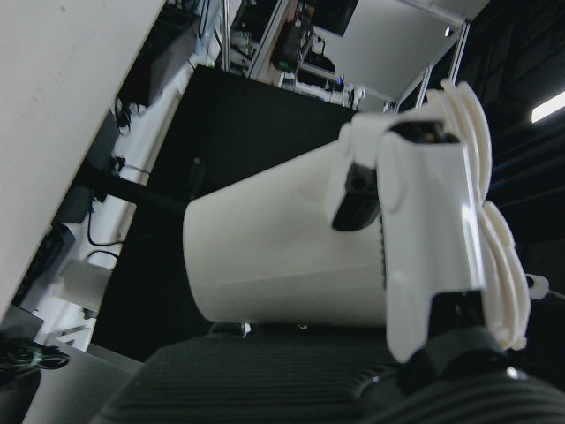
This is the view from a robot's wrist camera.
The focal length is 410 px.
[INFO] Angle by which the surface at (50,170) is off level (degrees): 0
